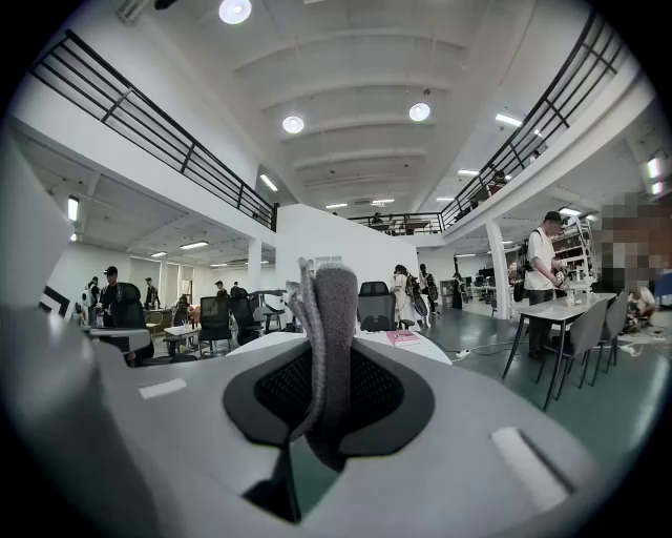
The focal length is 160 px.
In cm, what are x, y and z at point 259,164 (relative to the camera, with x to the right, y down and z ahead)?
(-244.5, -321.3, 445.5)

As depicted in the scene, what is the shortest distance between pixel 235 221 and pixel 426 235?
603.0 cm

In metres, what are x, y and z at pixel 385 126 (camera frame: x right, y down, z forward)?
(1.847, -4.854, 4.504)

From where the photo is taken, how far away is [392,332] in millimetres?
1043

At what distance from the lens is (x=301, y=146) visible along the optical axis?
5365 mm

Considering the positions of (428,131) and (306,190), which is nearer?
(428,131)

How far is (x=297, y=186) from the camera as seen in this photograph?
22.462 feet

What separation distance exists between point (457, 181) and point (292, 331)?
9.001 m

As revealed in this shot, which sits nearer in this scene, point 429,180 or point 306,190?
point 429,180

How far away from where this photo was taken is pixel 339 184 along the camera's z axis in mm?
7510

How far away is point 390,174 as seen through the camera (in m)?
6.784

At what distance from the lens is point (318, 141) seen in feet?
16.977

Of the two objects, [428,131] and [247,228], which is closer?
[247,228]

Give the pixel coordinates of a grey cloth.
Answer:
[334,301]

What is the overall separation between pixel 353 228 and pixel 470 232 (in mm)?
3738

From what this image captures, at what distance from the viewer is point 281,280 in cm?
440.0

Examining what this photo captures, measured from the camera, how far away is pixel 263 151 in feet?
13.660

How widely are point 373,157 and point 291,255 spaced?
5.325 m
